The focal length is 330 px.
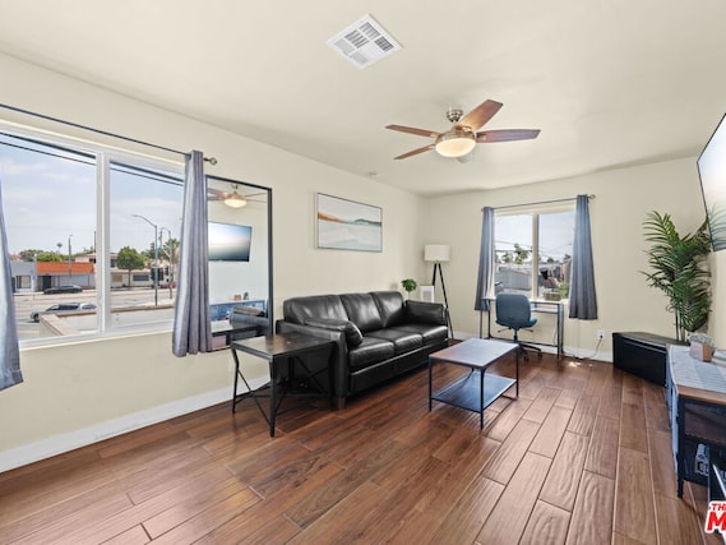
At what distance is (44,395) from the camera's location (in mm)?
2105

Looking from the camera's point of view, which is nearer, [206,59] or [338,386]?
[206,59]

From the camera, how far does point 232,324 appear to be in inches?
124

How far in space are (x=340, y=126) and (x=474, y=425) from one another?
2.77 meters

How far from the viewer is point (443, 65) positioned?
6.85 feet

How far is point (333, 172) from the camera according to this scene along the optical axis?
13.8 ft

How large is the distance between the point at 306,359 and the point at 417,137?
2.37 metres

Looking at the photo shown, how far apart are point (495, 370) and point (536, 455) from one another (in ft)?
5.92

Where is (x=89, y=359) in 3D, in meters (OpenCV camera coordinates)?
(-1.93, 0.61, 2.29)

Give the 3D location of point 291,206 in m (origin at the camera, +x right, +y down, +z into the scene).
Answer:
(-0.81, -0.75, 3.68)

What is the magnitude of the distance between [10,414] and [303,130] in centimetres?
294

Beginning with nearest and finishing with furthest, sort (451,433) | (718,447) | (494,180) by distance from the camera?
(718,447)
(451,433)
(494,180)

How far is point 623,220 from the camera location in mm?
4228

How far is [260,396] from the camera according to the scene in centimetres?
306

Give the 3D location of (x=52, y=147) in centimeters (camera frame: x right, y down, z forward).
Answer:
(-213, -86, 222)

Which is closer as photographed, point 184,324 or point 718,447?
point 718,447

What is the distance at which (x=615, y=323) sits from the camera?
4.31 meters

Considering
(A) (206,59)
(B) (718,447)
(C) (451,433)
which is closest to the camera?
(B) (718,447)

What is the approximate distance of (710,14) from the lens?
169 cm

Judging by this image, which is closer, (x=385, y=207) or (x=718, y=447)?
(x=718, y=447)

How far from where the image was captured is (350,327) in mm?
2965

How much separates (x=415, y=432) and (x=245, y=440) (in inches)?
48.6

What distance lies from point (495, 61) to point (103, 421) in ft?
11.8
